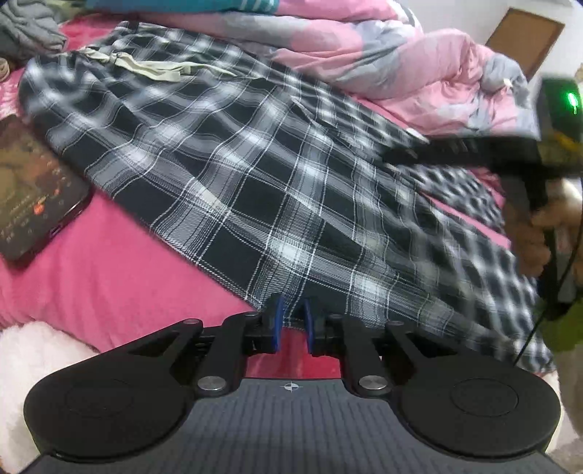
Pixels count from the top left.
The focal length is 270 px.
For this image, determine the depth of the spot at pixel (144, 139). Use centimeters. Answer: 17.9 cm
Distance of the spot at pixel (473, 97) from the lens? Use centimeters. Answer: 59.6 cm
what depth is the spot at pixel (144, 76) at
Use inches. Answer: 9.8 in
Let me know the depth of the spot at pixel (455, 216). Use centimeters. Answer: 34.3 cm
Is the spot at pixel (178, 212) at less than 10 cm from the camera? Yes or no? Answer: no
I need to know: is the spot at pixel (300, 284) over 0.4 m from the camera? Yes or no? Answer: no
